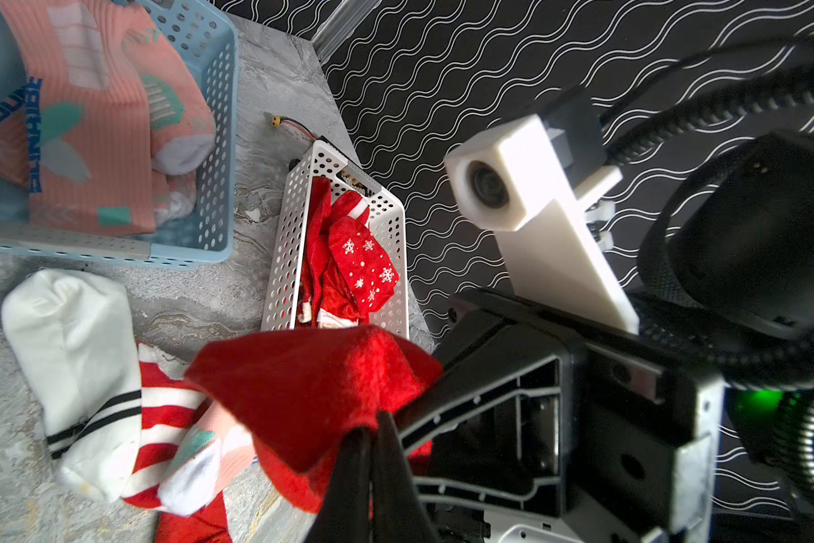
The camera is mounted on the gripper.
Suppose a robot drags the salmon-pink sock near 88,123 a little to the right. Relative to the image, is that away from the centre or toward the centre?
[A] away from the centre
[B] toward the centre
B
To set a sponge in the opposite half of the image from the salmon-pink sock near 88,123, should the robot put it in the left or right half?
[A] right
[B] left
A
